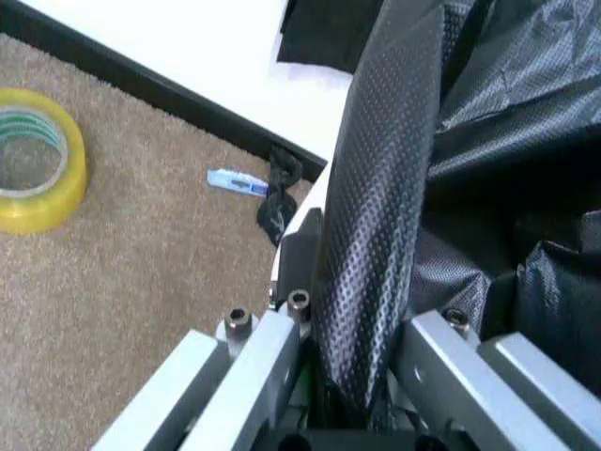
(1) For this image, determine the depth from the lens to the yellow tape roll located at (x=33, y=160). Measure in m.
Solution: 0.380
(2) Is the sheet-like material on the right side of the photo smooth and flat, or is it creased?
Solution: Creased
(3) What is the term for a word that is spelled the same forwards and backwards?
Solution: A palindrome
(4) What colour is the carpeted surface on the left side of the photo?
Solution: Brownish beige
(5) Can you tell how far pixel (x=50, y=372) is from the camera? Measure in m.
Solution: 0.332
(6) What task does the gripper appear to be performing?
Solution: Gripping or handling black textured material
